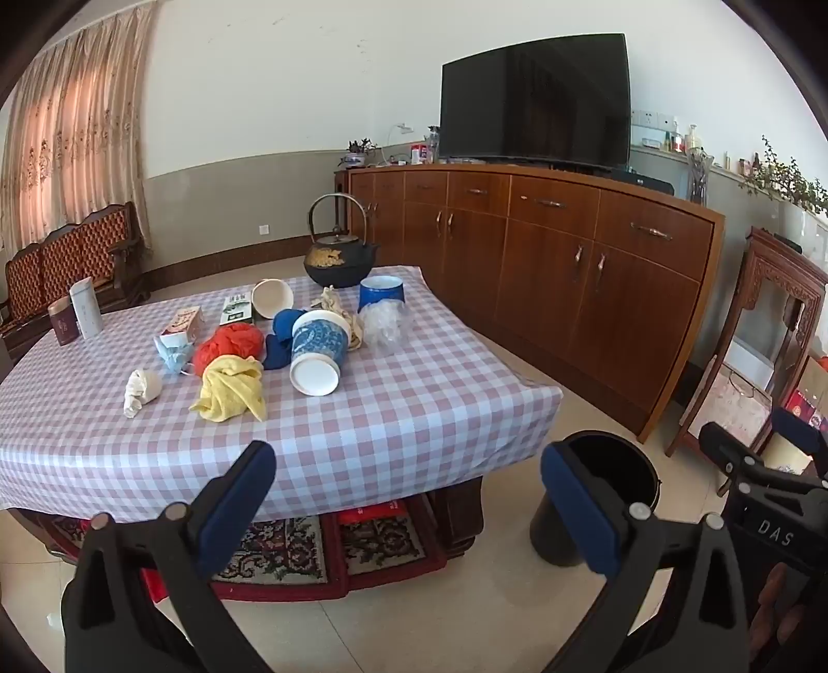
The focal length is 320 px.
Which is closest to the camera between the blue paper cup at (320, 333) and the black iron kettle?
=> blue paper cup
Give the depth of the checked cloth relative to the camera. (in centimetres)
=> 31.6
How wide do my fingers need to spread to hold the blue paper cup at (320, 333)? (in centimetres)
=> 5.9
